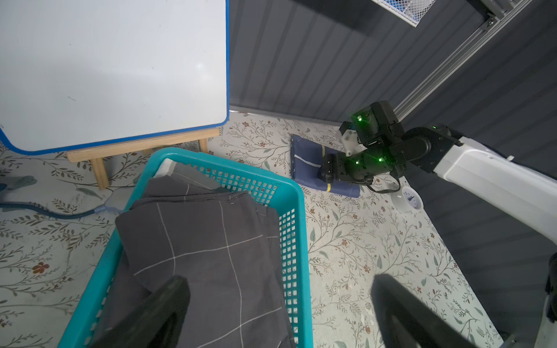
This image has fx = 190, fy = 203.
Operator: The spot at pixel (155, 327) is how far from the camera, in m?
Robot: 0.073 m
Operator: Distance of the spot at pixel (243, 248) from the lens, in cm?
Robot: 31.1 cm
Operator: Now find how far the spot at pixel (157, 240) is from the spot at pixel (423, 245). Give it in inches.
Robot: 27.3 in
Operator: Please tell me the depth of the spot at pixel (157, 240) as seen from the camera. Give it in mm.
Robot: 221 mm
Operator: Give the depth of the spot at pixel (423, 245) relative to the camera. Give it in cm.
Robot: 58.7 cm
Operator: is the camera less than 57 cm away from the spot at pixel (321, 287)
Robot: yes
